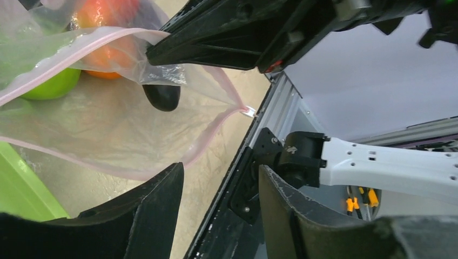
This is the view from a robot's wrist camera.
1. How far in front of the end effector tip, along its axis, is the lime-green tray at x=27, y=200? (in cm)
1.1 cm
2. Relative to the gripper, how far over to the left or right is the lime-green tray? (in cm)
left by 17.8 cm
